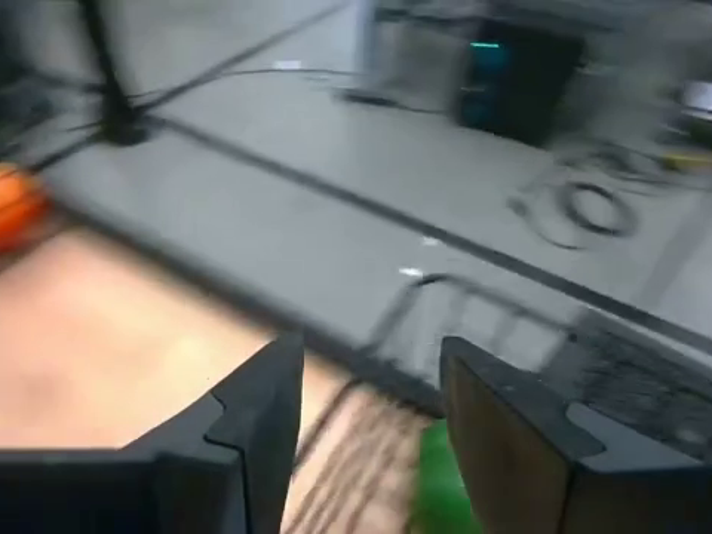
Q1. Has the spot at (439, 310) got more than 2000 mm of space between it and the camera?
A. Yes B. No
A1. B. No

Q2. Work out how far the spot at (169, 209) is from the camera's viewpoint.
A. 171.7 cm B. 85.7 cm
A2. A. 171.7 cm

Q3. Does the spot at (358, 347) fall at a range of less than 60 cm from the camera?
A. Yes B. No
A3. A. Yes

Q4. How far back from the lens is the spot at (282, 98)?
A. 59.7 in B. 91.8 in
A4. B. 91.8 in

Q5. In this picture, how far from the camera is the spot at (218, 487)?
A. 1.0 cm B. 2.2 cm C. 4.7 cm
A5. C. 4.7 cm

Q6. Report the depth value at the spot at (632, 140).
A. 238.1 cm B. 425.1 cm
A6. A. 238.1 cm

